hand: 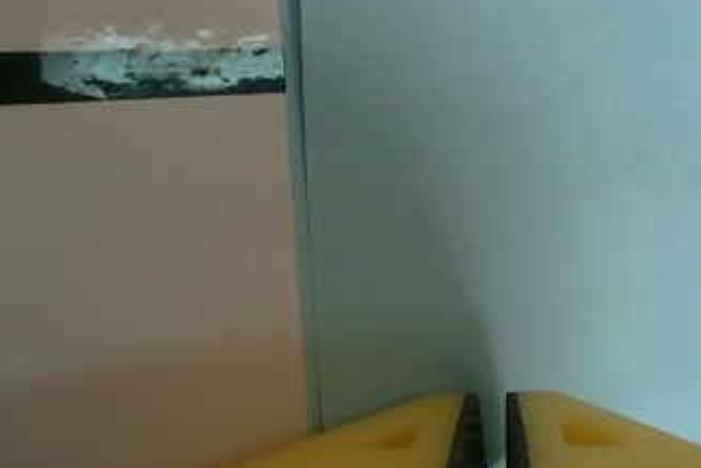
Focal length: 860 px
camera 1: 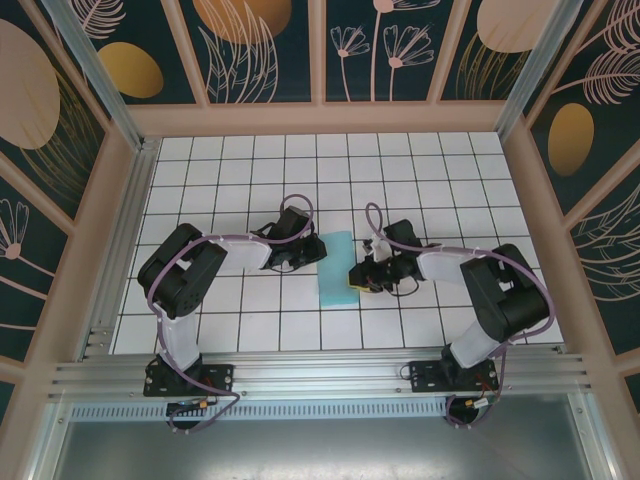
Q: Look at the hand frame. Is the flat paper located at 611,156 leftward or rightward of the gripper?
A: Right
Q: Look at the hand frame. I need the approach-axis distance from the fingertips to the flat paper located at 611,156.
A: 0.019 metres
